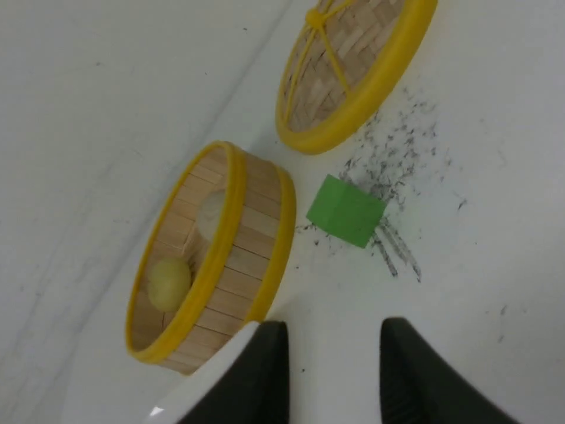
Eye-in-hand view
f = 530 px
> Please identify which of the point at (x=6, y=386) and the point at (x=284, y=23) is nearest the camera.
The closer one is the point at (x=284, y=23).
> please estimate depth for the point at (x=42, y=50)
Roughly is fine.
Around 74 cm.
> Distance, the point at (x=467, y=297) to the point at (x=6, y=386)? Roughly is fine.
My estimate is 117 cm.
